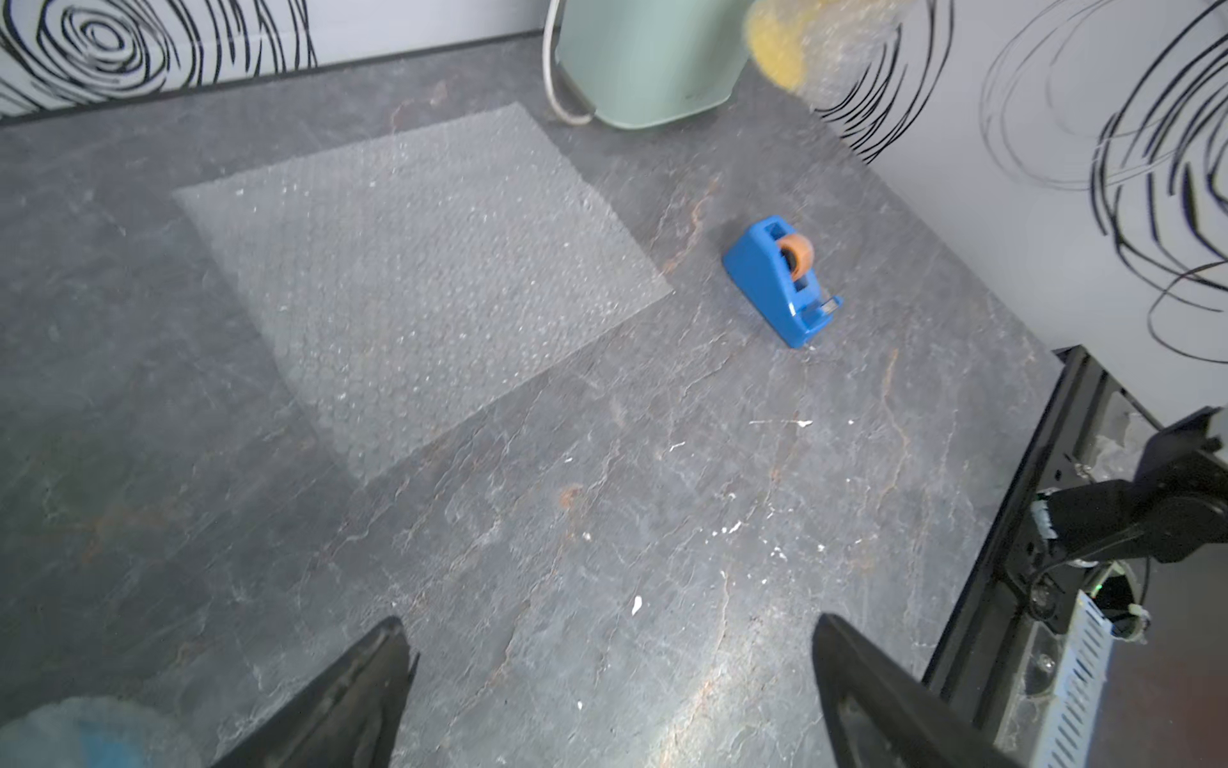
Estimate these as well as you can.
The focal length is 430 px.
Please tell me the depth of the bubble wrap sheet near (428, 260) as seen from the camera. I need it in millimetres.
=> 350 millimetres.
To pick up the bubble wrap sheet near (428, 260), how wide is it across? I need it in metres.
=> 0.301 metres.
